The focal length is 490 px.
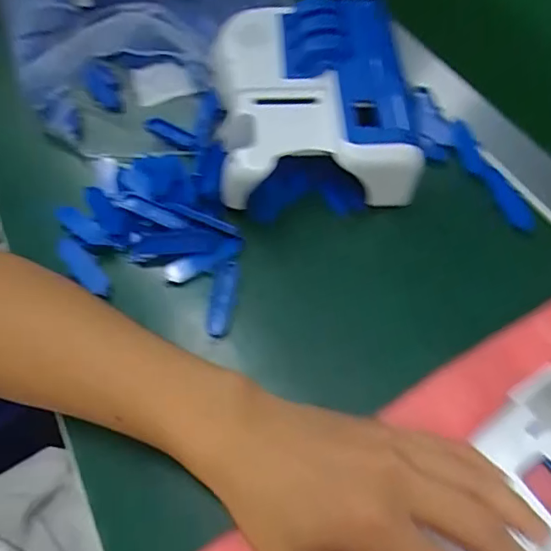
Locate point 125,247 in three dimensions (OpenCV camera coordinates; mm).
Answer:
(-105, -20, 348)

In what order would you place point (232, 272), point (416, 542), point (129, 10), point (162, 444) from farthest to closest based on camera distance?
point (129, 10)
point (232, 272)
point (162, 444)
point (416, 542)

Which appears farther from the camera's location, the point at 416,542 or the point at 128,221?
the point at 128,221

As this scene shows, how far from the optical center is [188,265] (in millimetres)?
339

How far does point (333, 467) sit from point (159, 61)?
36.8 cm

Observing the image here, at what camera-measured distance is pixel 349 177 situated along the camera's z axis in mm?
333

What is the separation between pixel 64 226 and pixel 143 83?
16.5cm

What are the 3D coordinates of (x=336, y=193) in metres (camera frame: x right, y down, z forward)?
(0.042, -0.057, 0.341)

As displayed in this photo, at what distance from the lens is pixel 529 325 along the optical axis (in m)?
0.29

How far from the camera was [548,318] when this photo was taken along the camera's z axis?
29.1 cm

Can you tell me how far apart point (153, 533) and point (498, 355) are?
9.14 inches

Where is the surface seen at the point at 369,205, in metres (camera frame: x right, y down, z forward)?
(0.066, -0.050, 0.347)

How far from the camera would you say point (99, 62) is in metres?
0.41

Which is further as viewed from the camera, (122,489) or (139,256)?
(139,256)

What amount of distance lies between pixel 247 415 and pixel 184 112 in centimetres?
26.9

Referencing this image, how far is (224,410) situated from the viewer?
0.25 m

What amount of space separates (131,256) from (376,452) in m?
0.21

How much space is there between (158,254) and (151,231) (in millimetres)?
17

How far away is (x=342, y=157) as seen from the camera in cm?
31.4

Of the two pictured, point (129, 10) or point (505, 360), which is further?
point (129, 10)

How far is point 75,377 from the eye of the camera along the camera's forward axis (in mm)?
265

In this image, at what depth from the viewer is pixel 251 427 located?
0.24 m

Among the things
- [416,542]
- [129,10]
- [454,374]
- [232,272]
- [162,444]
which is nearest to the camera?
[416,542]
